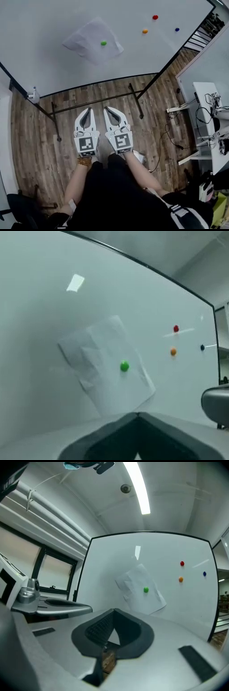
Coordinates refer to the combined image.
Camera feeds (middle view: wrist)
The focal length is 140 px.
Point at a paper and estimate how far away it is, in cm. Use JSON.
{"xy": [107, 365], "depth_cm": 41.4}
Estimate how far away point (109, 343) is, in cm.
43.2
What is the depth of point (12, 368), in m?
0.278
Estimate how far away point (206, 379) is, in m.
0.673
